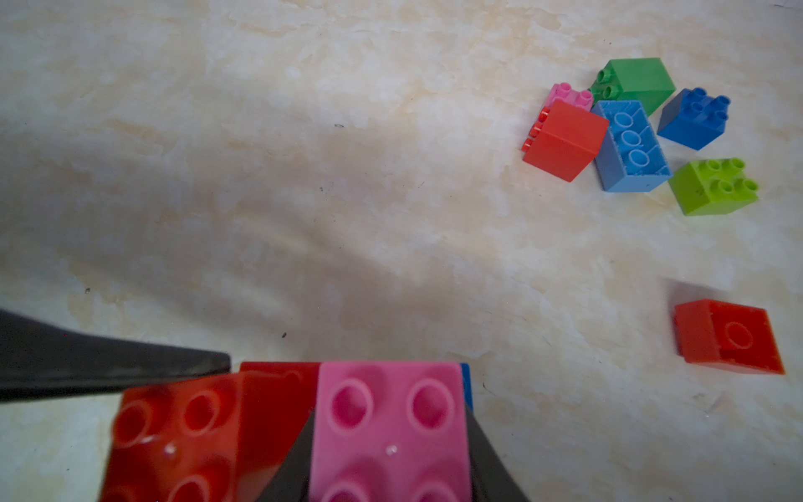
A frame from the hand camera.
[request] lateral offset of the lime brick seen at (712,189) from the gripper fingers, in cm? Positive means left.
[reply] -21.3
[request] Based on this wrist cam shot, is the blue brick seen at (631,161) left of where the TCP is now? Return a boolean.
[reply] False
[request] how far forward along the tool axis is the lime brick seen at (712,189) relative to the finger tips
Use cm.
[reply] 12.1
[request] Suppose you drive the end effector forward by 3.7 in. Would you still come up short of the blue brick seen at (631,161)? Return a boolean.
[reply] True
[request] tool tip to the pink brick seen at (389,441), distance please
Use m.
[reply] 0.038
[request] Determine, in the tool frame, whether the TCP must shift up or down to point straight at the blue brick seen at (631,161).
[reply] up
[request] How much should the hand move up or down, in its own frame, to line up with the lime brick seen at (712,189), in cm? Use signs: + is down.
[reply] -3.3
